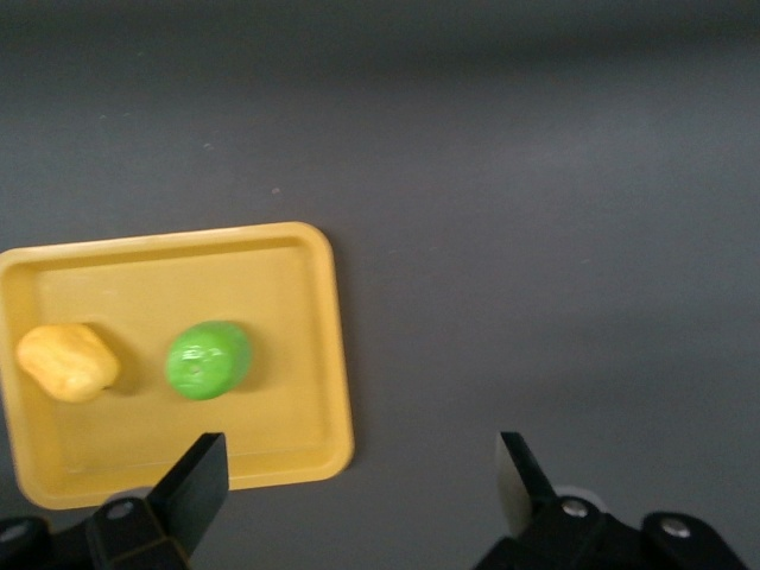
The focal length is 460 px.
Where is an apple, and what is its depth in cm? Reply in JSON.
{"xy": [208, 358], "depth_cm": 41.7}
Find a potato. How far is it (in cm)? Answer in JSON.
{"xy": [67, 362], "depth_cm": 41.8}
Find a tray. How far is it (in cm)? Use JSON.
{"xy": [145, 437], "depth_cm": 47.7}
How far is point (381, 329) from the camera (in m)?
0.483
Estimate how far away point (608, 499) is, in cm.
51.7
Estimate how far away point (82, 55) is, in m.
0.441
